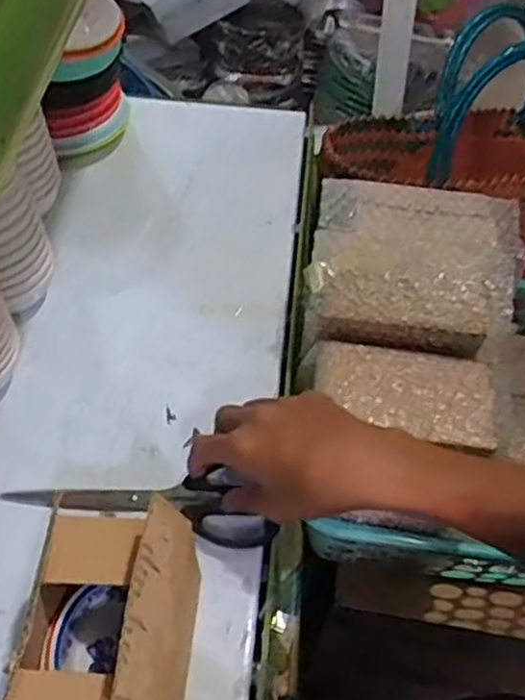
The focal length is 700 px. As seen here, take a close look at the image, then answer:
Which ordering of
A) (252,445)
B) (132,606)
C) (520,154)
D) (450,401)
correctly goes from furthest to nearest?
(520,154)
(450,401)
(252,445)
(132,606)

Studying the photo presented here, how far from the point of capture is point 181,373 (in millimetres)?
580

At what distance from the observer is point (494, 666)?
745mm

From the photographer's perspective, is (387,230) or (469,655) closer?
(387,230)

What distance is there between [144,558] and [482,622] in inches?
17.71

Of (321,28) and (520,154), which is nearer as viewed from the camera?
(520,154)

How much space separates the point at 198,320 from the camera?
61.8 centimetres

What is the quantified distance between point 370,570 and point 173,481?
279mm

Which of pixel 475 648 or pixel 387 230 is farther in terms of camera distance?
pixel 475 648

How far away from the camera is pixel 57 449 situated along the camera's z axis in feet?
1.75

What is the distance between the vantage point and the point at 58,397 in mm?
564

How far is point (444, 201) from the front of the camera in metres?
0.65

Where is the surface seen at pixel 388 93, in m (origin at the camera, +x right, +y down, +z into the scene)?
(0.185, -0.373, 1.049)

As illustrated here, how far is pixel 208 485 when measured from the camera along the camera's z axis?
0.51 meters

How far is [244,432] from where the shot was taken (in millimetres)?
440

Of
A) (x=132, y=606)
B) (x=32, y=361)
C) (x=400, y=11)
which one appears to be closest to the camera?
(x=132, y=606)

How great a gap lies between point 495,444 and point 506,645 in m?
0.29

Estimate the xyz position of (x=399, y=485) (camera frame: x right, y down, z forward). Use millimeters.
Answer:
(79, 78, 402)

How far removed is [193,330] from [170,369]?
48 mm

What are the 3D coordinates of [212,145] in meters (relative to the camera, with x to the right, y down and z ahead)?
(-0.053, -0.215, 0.757)

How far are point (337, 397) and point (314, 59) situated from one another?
182.4 centimetres

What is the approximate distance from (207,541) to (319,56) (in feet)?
6.22

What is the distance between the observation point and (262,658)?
433 mm
